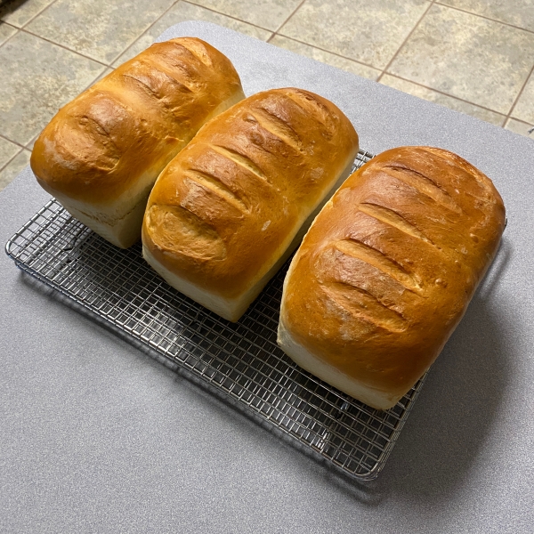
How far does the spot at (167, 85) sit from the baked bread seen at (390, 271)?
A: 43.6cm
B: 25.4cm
B: 25.4cm
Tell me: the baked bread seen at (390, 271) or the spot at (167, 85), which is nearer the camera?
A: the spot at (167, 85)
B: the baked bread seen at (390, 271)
B: the baked bread seen at (390, 271)
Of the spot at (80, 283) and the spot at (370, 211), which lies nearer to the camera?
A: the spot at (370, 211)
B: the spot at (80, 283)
A: the spot at (370, 211)
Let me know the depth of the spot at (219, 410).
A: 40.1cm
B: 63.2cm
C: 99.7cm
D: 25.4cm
B: 63.2cm
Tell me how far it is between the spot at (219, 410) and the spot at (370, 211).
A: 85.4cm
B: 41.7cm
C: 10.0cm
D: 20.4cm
D: 20.4cm
